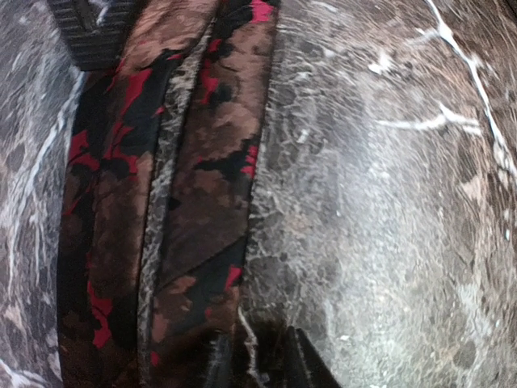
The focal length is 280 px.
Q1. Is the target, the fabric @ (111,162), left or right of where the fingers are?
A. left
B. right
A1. A.

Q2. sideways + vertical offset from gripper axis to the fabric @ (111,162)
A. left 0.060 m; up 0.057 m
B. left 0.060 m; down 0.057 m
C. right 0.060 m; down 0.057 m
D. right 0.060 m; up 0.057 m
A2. A.

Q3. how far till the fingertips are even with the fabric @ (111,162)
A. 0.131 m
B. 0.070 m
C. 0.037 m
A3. C.

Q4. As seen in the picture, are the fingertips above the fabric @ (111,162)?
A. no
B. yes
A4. A.

